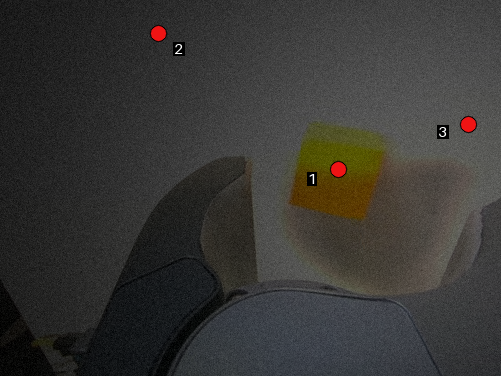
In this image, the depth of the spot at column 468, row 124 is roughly 16 centimetres.
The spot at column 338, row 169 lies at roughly 15 centimetres from the camera.
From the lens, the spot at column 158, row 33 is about 18 centimetres away.
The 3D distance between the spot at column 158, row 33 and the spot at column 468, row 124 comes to 18 centimetres.
